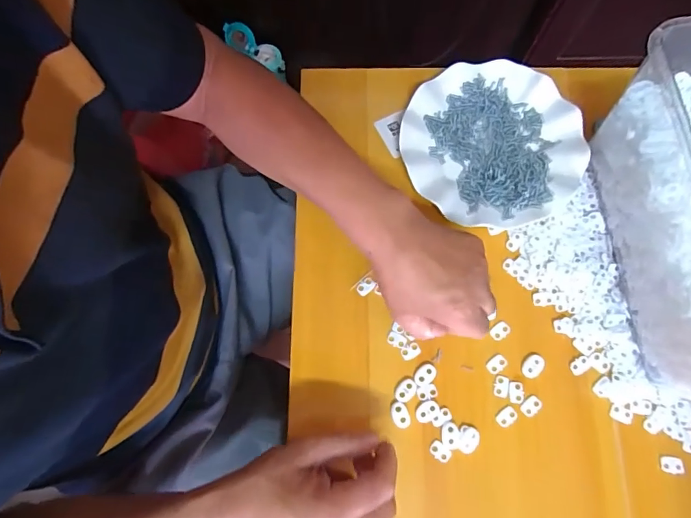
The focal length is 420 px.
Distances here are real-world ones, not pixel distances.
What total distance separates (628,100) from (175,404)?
521mm

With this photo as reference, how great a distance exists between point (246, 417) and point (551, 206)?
38.8 cm

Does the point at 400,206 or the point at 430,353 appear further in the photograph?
the point at 430,353

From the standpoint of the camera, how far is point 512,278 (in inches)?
16.68

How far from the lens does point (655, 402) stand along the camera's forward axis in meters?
0.392

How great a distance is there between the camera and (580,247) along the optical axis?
42.4cm

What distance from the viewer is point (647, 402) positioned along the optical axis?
392mm

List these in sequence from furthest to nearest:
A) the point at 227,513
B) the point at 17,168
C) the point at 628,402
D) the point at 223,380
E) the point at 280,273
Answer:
the point at 280,273 → the point at 223,380 → the point at 628,402 → the point at 227,513 → the point at 17,168

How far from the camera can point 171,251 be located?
16.11 inches

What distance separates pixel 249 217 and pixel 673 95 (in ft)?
1.381

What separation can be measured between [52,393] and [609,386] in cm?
45.4

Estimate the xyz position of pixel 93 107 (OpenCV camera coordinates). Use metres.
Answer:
(-0.168, -0.101, 0.273)

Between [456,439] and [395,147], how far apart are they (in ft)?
0.981

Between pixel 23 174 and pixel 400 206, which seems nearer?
pixel 23 174

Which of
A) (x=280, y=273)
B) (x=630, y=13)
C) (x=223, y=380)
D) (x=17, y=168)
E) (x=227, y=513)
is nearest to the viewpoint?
(x=17, y=168)

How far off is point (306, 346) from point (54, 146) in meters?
0.265

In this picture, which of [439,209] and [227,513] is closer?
[227,513]

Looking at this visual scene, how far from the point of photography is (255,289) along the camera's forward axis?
533 millimetres

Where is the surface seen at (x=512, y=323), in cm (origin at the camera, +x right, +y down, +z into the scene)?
(16.0, 6.2, 41.2)

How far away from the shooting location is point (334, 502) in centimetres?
28.7

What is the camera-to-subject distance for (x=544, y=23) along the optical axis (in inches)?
30.80

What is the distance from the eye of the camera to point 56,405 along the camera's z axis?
0.274 meters

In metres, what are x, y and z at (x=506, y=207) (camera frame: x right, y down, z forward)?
(0.159, -0.051, 0.423)
